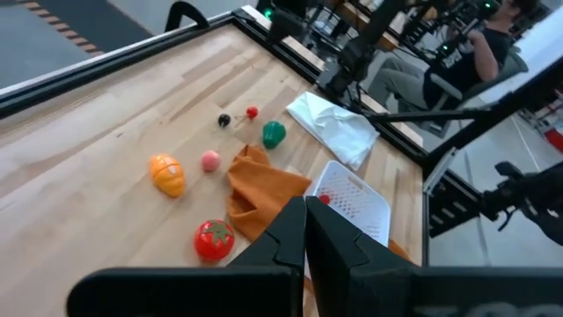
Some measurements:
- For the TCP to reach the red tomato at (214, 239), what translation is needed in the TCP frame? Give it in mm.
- 101 mm to the left; 167 mm down; 217 mm forward
